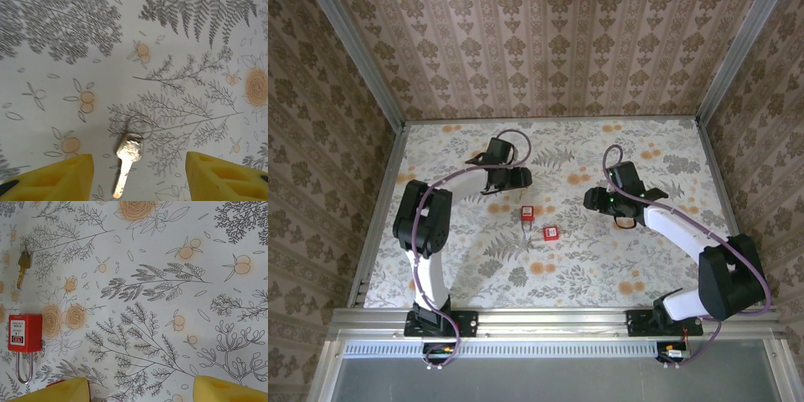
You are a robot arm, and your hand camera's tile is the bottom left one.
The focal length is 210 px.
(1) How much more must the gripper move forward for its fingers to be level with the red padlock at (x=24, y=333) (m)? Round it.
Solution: 0.14
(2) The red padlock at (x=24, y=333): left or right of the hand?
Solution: left
